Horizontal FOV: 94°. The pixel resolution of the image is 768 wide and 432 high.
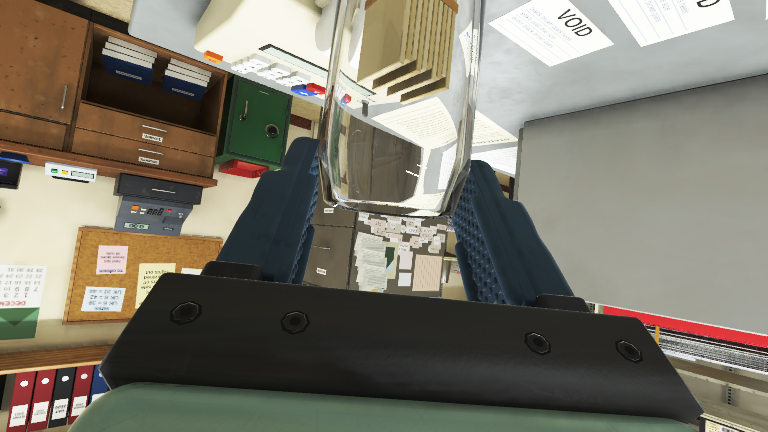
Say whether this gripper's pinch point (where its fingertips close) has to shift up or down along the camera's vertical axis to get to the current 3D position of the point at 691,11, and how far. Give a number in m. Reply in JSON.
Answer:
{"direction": "up", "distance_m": 0.179}

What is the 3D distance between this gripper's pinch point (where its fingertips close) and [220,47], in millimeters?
371

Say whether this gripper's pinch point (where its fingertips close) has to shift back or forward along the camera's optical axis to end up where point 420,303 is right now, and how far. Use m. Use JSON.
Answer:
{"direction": "back", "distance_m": 0.085}

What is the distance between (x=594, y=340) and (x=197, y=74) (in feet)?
8.127

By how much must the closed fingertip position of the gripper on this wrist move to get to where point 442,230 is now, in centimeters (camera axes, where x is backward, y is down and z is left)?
(-186.4, 9.8, -32.9)

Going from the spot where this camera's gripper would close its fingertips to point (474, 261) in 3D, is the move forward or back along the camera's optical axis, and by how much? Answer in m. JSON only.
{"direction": "back", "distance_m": 0.030}

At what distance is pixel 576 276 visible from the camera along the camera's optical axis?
1.844 ft

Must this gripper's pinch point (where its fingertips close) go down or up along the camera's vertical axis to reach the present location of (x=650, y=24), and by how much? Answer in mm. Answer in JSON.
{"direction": "up", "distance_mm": 180}

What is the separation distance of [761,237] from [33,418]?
2.876m

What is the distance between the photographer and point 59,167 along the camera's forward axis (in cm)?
179.9

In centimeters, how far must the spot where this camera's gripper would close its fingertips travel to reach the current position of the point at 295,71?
34.7

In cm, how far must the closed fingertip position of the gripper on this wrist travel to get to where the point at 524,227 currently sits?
6.2

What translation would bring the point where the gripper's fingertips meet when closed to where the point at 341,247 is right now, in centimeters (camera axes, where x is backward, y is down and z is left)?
(-153.3, 16.5, 20.3)

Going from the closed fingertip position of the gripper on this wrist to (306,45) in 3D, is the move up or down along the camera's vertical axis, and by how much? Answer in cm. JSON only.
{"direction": "up", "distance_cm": 15.0}

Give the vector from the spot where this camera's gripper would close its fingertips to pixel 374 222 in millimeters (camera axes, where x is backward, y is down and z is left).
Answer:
(-1551, 47, 48)

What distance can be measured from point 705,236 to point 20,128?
7.756 ft

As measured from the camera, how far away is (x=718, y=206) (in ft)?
1.463

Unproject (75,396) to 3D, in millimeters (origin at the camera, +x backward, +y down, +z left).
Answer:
(-1963, 994, 1698)

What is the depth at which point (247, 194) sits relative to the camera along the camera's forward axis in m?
2.828

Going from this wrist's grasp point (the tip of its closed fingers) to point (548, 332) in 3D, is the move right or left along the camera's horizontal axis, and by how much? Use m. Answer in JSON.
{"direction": "right", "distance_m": 0.028}
